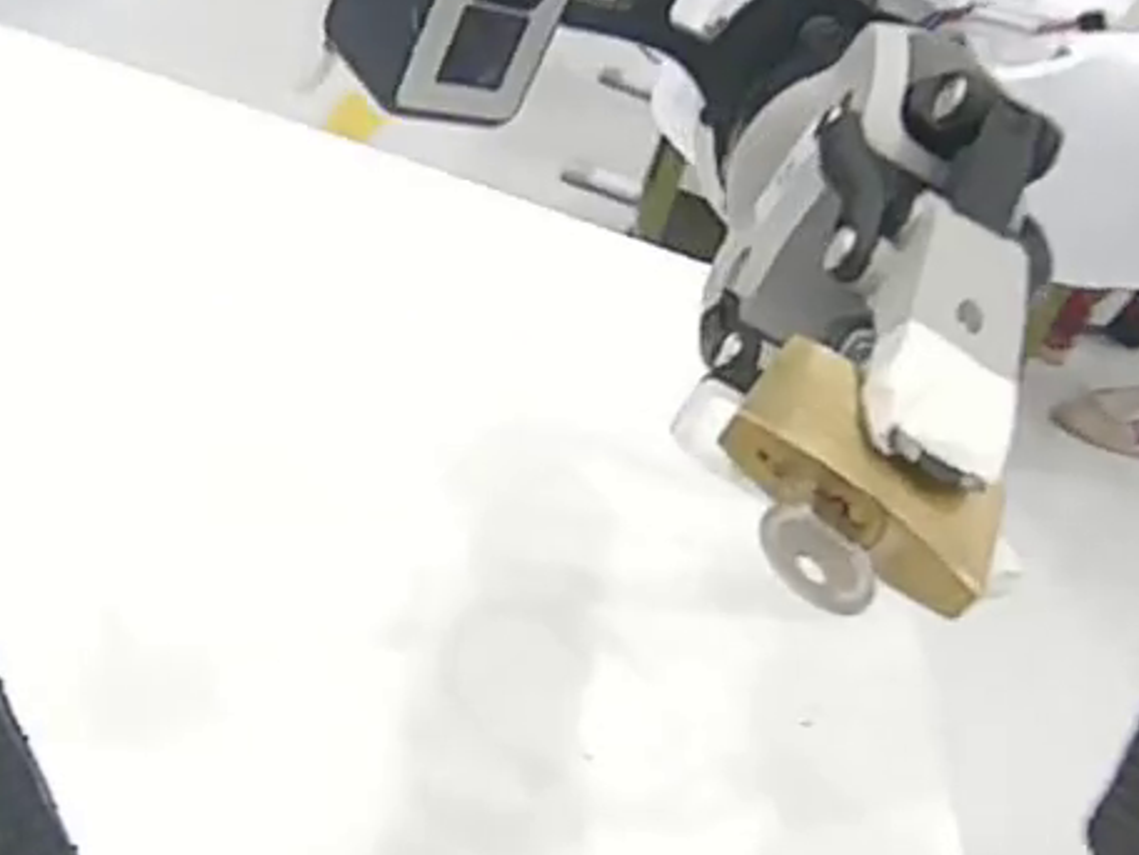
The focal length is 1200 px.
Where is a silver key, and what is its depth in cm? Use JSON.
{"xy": [820, 553], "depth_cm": 16.4}
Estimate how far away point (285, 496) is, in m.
0.447
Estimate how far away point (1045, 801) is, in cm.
147.2
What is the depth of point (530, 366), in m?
0.574
